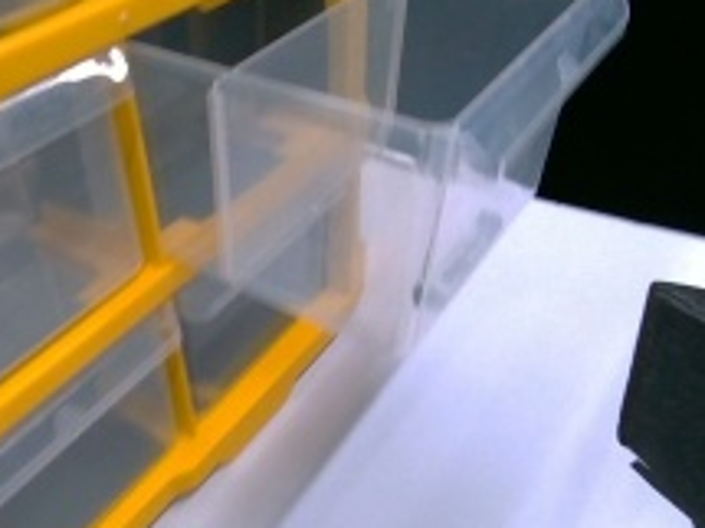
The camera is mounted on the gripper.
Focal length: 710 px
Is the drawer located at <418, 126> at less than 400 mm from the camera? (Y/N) Y
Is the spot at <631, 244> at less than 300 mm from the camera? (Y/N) N
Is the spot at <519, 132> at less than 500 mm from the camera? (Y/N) Y
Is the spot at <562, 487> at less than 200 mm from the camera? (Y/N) N
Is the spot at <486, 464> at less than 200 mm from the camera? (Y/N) N
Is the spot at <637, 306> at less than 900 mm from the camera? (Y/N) Y
